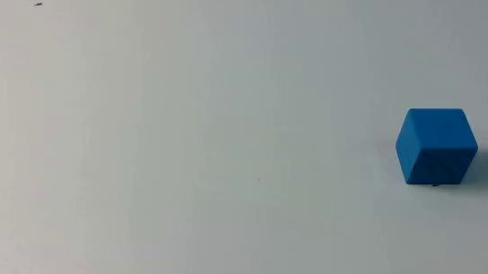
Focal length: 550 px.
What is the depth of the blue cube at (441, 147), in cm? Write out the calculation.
True span ≈ 7.5 cm
Edges: (396, 147), (477, 147)
Span in pixels = 477 − 396 = 81 px
Depth = focal length × true span / span in pixels = 550 × 7.5 / 81 = 50.9 cm
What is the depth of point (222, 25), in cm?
69.1
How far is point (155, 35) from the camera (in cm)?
67.9
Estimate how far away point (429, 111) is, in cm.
51.2
